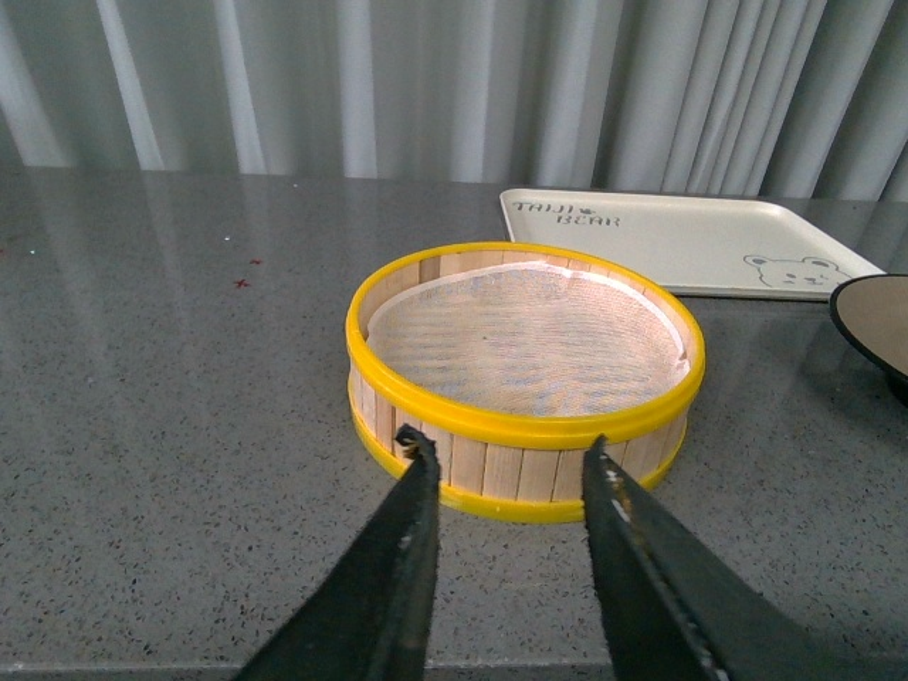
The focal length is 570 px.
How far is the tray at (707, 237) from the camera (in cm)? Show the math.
Real size ≈ 38.3 cm
Opposite edges: (510, 236), (856, 254)
Size in pixels = sqrt((856 - 510)^2 + (254 - 236)^2) = 346 px
Depth = focal length * real size / size in pixels = 570 * 38.3 / 346 = 63.1 cm
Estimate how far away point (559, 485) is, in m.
0.281
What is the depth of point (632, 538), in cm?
7.6
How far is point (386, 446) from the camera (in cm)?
31.1
